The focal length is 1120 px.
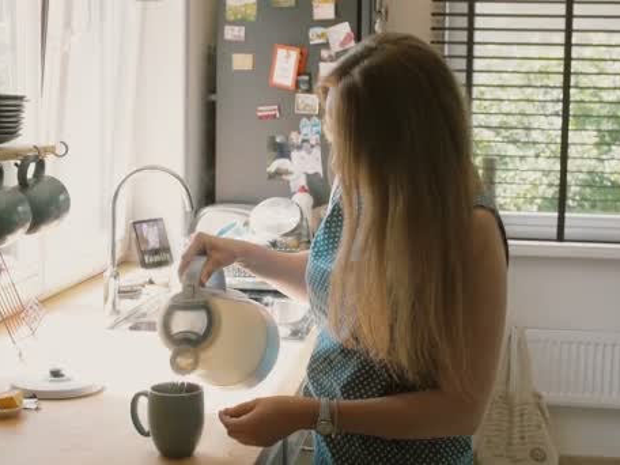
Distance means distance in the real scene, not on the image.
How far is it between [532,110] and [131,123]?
155cm

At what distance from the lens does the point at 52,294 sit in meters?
3.10

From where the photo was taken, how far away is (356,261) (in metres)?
1.66

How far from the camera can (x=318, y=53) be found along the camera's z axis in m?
3.79

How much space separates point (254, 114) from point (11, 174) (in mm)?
1333

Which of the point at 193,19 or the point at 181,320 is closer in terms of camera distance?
the point at 181,320

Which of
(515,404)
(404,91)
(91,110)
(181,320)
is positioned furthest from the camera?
(515,404)

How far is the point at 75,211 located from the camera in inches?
128

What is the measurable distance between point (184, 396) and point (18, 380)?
53 centimetres

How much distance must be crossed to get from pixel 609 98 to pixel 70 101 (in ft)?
7.01

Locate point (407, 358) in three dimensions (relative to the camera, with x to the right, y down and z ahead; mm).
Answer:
(141, 182, 1632)

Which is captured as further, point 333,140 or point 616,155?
point 616,155

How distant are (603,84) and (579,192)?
0.41 meters

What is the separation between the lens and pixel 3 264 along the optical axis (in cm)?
246

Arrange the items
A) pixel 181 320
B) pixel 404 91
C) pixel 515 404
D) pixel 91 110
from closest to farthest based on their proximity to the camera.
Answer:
pixel 404 91
pixel 181 320
pixel 91 110
pixel 515 404

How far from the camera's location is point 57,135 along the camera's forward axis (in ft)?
10.1

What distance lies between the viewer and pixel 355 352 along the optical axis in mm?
1798

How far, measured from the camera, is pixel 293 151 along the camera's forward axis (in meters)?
3.85

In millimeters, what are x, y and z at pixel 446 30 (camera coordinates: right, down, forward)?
(514, -760, 4247)

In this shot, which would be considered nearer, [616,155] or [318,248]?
[318,248]

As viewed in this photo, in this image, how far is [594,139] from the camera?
14.1 feet

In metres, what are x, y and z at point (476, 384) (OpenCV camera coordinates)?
(0.24, 0.22, 1.63)

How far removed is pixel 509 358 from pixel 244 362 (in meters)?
2.36
